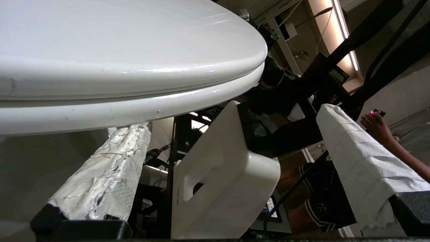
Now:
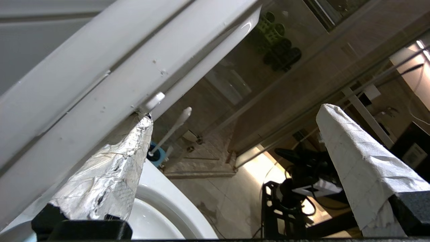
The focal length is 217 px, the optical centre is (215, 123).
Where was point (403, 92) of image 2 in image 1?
[314, 36]
